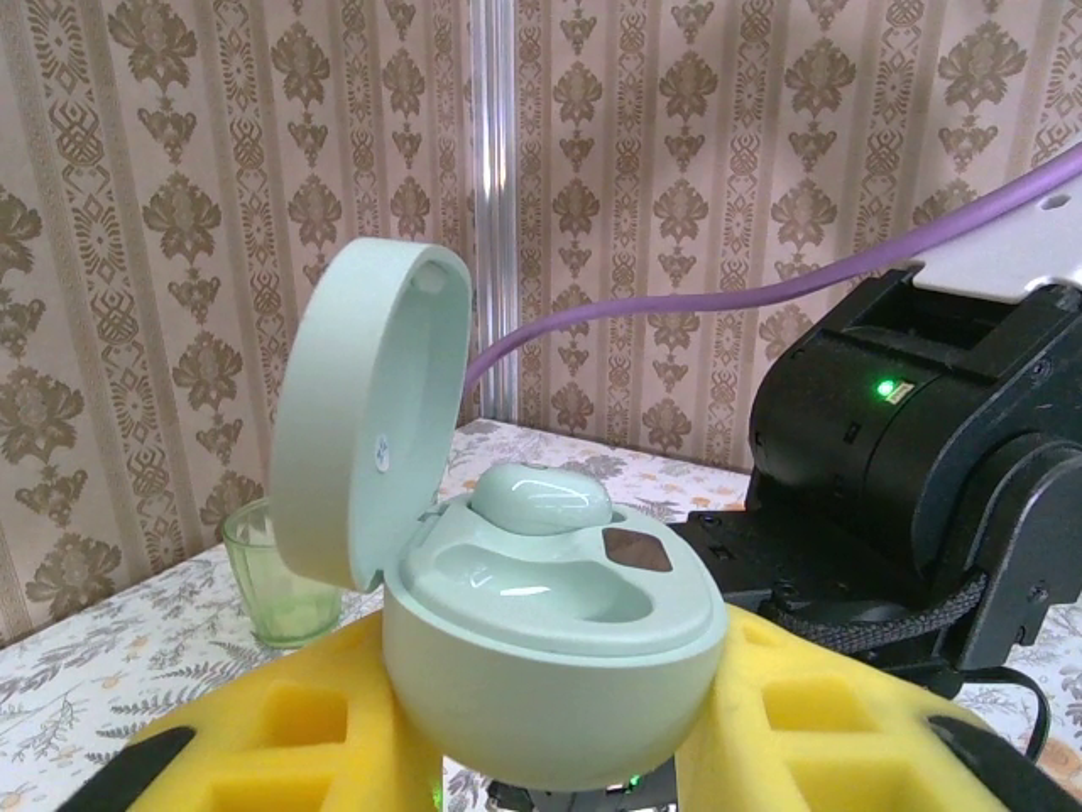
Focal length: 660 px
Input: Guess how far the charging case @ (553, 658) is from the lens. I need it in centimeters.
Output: Roughly 6.9 cm from the viewpoint.
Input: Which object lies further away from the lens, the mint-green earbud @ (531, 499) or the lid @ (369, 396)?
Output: The mint-green earbud.
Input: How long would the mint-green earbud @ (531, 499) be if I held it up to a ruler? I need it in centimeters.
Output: I'd guess 2.1 cm.
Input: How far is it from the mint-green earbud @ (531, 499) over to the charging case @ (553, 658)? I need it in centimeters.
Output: About 2.8 cm apart.
